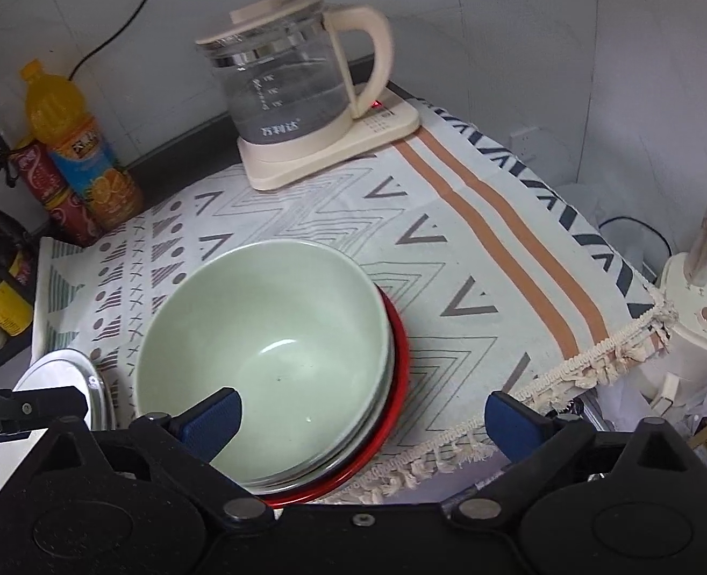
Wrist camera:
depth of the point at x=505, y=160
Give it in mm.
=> 391mm
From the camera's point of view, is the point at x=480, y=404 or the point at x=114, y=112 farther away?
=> the point at x=114, y=112
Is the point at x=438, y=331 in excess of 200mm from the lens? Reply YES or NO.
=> YES
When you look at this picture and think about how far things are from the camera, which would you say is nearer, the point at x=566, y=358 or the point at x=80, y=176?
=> the point at x=566, y=358
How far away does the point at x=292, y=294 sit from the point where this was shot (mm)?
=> 259mm
